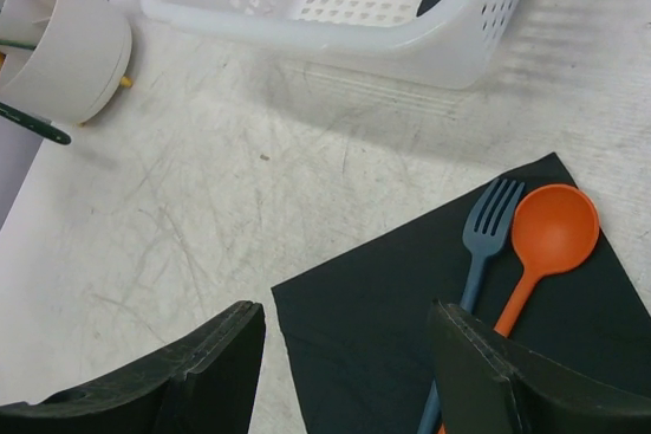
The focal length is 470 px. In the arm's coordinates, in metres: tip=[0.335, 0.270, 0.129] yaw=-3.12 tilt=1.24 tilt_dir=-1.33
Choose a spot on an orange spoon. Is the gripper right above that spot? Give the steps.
Orange spoon: pixel (555, 232)
Where the gripper would land: (463, 341)
Offset right in the image ≈ 0.055 m
Offset up in the image ≈ 0.050 m
Image right, in the arm's axes = (cos(yaw), sin(yaw)) = (cos(-3.12), sin(-3.12)) = (-1.000, -0.022)
Image up, in the arm's axes = (-sin(yaw), cos(yaw)) = (0.022, -1.000)
Move = offset right · image right + offset up · image up = 0.055 · (-1.000, -0.022) + 0.050 · (0.022, -1.000) = (-0.054, -0.051) m
New position = tip + move = (0.335, 0.270) + (-0.054, -0.051) = (0.281, 0.219) m
Distance to move = √((-0.054)² + (-0.051)²) = 0.074 m
Lined up (within 0.02 m)? 0.074 ≥ 0.02, so no
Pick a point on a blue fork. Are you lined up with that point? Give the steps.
Blue fork: pixel (490, 218)
Where the gripper would land: (463, 341)
Offset right in the image ≈ 0.023 m
Offset up in the image ≈ 0.063 m
Image right, in the arm's axes = (cos(yaw), sin(yaw)) = (cos(-3.12), sin(-3.12)) = (-1.000, -0.022)
Image up, in the arm's axes = (-sin(yaw), cos(yaw)) = (0.022, -1.000)
Move = offset right · image right + offset up · image up = 0.023 · (-1.000, -0.022) + 0.063 · (0.022, -1.000) = (-0.022, -0.064) m
New position = tip + move = (0.335, 0.270) + (-0.022, -0.064) = (0.313, 0.206) m
Distance to move = √((-0.022)² + (-0.064)²) = 0.068 m
Lined up (within 0.02 m)? 0.068 ≥ 0.02, so no
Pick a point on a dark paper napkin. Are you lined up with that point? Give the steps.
Dark paper napkin: pixel (349, 427)
Where the gripper would land: (463, 341)
Offset right in the image ≈ -0.071 m
Offset up in the image ≈ -0.046 m
Image right, in the arm's axes = (cos(yaw), sin(yaw)) = (cos(-3.12), sin(-3.12)) = (-1.000, -0.022)
Image up, in the arm's axes = (-sin(yaw), cos(yaw)) = (0.022, -1.000)
Move = offset right · image right + offset up · image up = -0.071 · (-1.000, -0.022) + (-0.046) · (0.022, -1.000) = (0.070, 0.048) m
New position = tip + move = (0.335, 0.270) + (0.070, 0.048) = (0.405, 0.318) m
Distance to move = √(0.070² + 0.048²) = 0.085 m
Lined up (within 0.02 m)? 0.085 ≥ 0.02, so no
